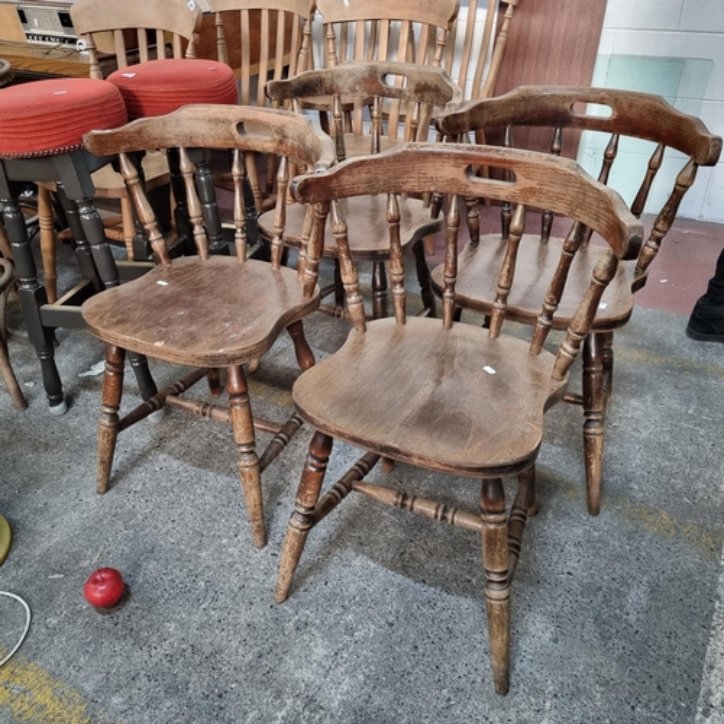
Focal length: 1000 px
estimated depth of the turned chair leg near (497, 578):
153 cm
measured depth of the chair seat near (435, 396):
156 cm
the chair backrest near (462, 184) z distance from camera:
164 cm
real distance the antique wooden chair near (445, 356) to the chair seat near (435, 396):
12 cm
